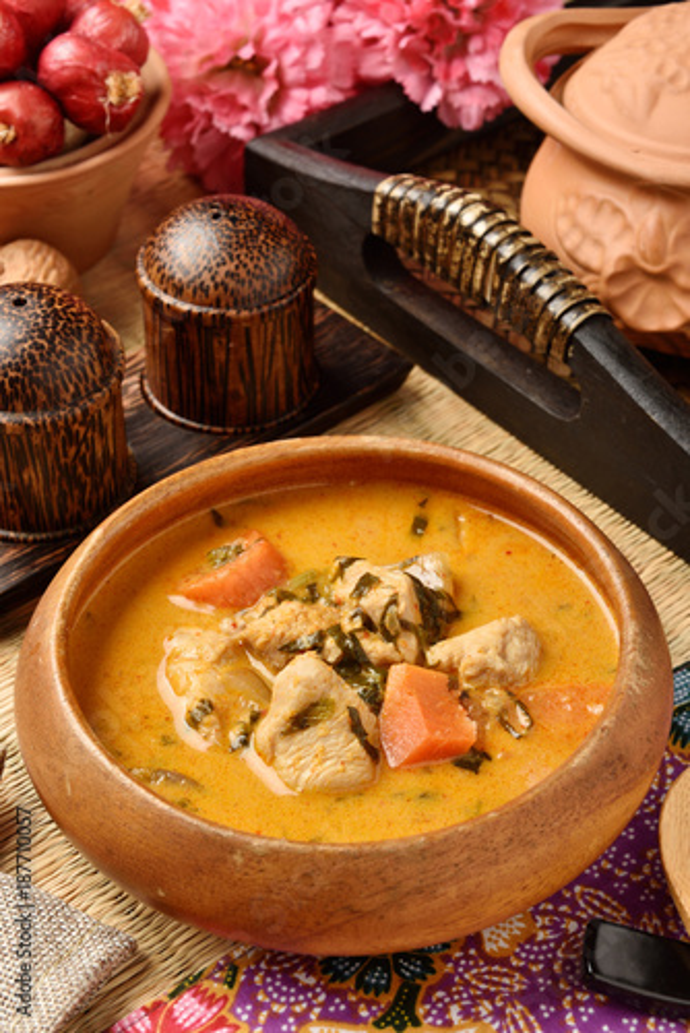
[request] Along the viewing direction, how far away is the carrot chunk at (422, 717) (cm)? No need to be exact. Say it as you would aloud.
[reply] fifty-one centimetres
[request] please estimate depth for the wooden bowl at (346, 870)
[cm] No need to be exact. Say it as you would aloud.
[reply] forty-six centimetres
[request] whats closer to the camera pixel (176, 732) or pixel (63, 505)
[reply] pixel (176, 732)
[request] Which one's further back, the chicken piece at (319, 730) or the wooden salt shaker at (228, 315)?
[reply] the wooden salt shaker
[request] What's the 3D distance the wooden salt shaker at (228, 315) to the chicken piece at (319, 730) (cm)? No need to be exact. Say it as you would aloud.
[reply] seventeen centimetres
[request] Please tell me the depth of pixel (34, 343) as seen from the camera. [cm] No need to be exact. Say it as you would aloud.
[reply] fifty-eight centimetres
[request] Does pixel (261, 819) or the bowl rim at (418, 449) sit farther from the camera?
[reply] the bowl rim at (418, 449)
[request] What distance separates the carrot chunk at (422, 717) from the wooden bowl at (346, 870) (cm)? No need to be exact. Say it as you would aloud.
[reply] six centimetres
